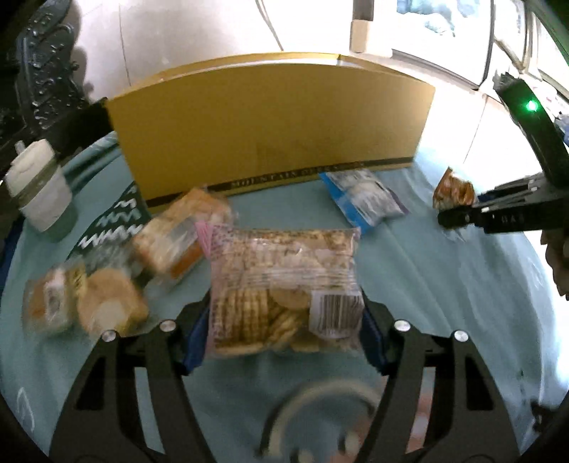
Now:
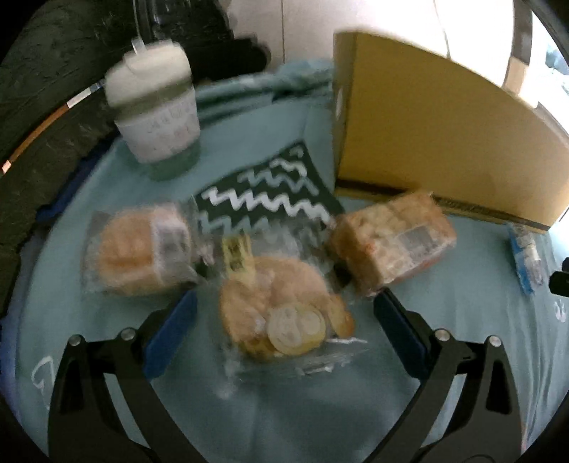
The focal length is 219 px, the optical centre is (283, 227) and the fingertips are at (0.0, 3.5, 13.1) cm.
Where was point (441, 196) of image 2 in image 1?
[228, 182]
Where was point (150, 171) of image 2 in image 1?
[49, 236]
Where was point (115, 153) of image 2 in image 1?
[26, 229]
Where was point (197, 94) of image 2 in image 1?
[64, 169]
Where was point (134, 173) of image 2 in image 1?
[41, 241]
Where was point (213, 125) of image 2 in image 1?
[82, 188]
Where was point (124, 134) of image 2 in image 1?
[26, 214]
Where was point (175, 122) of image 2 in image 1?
[50, 197]
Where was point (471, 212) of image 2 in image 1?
[275, 181]
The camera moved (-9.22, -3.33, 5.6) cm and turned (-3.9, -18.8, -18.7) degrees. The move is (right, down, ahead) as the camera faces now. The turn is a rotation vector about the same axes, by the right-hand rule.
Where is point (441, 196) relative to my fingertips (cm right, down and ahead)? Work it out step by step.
Same point in image 1: (228, 182)
Lens distortion: too large to triangulate
Depth by eye: about 13.7 cm
Right of the camera: about 12.4 cm
Down from the camera: about -2.4 cm
From the fingertips = (right, down, depth) - fingertips = (12.4, -2.4, 13.7) - (0.0, 3.5, 13.1) = (12.4, -5.9, 0.6) cm
Would the fingertips close on that exact spot? no
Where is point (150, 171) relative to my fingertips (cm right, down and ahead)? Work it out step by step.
Same point in image 1: (49, 236)
Lens distortion: too large to triangulate
Depth by eye: about 17.7 cm
Right of the camera: about -12.8 cm
Down from the camera: about -5.4 cm
From the fingertips = (right, down, depth) - fingertips = (-12.8, -5.4, 17.7) - (0.0, 3.5, 13.1) = (-12.8, -8.9, 4.6) cm
Would the fingertips close on that exact spot? no
